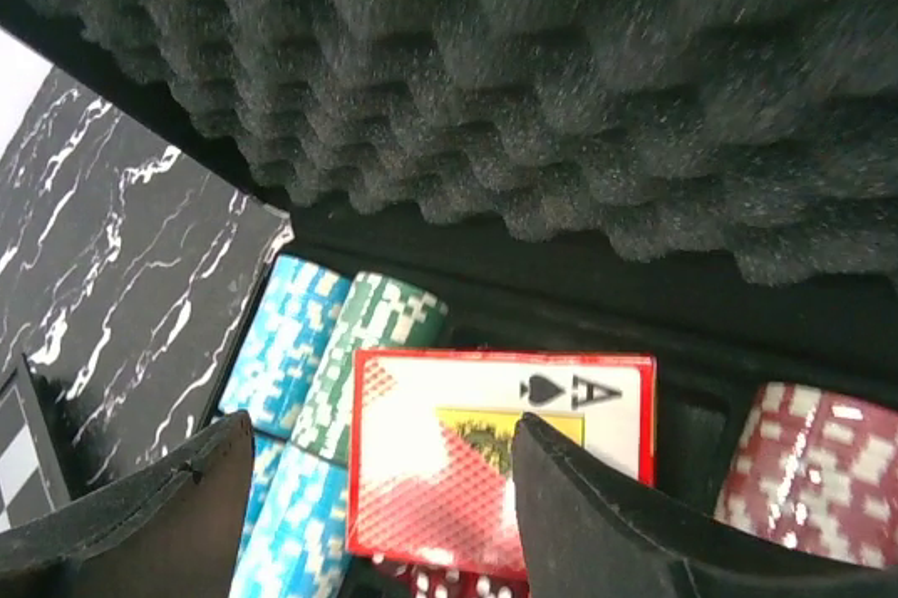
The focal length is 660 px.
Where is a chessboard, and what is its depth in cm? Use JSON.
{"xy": [4, 479], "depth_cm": 38.8}
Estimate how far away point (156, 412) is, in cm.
36.1
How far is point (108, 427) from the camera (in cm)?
38.3
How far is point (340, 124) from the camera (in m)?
0.200
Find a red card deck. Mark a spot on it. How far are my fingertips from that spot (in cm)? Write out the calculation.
Where the fingertips would meet: pixel (379, 430), depth ≈ 14.9 cm
Red card deck: pixel (431, 494), depth ≈ 20.0 cm
Forward = object depth - fingertip depth = 20.0 - 14.9 = 5.1 cm
Right of the fingertips ≈ 1.5 cm
Down from the fingertips ≈ 2.6 cm
Distance = sqrt(forward^2 + right^2 + down^2) = sqrt(5.1^2 + 1.5^2 + 2.6^2) = 5.9 cm
